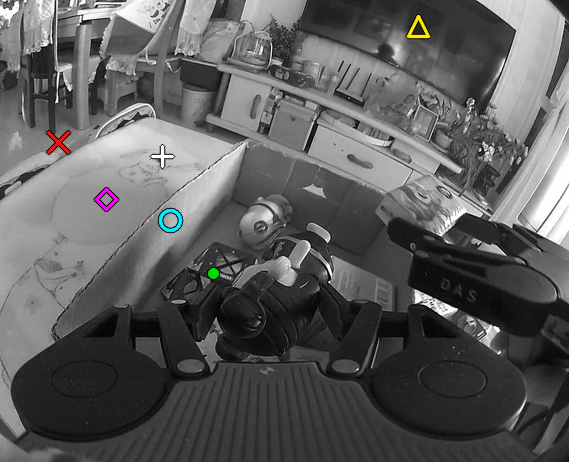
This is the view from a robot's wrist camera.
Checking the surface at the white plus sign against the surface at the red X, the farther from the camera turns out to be the surface at the red X.
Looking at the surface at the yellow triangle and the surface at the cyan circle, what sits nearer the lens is the surface at the cyan circle.
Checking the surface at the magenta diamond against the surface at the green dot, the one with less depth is the surface at the green dot.
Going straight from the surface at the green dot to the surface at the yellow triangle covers 153cm.
